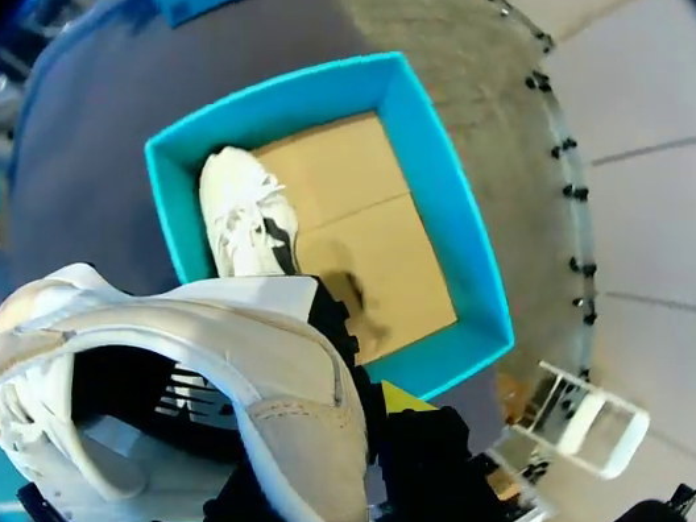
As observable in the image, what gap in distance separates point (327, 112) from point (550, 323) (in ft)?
5.56

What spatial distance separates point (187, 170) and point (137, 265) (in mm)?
176

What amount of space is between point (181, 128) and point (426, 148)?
0.28 meters

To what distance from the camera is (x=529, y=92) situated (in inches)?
51.33

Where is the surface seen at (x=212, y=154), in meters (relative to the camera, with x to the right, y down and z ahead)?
(-0.171, -0.136, 0.304)

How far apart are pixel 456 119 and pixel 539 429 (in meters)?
2.11

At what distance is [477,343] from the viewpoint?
0.31 metres

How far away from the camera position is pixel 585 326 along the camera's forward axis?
1.37 m

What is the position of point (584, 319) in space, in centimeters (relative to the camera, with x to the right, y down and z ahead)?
(164.0, 37.4, 137.7)

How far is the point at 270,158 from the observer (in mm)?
371

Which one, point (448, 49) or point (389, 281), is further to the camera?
point (448, 49)

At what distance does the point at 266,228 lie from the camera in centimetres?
29.5

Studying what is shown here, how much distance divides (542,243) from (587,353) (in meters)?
0.97

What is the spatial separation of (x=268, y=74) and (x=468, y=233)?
396 millimetres

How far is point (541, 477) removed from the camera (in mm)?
1310

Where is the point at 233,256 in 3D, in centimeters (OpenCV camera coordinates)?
(-12.0, -0.6, 27.6)

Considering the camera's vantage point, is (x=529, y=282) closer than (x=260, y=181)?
No

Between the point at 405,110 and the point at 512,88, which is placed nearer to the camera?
the point at 405,110

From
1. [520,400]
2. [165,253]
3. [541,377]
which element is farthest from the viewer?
[541,377]

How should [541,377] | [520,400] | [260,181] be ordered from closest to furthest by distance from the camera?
[260,181] < [520,400] < [541,377]

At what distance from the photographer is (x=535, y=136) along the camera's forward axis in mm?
1305

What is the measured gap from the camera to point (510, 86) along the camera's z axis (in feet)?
4.21

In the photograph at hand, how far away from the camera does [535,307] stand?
51.47 inches
